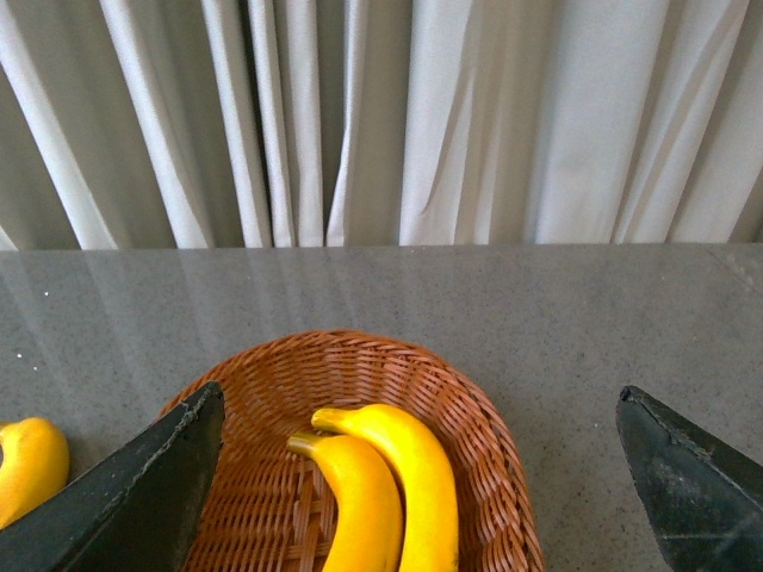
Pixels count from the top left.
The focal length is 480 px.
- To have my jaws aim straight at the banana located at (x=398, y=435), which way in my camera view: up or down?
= down
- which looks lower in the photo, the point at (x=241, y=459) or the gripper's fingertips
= the point at (x=241, y=459)
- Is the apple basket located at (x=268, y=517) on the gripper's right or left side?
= left
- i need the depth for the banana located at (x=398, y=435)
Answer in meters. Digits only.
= 0.318
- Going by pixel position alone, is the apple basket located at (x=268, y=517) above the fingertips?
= no
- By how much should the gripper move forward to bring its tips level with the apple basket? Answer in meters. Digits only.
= 0.116
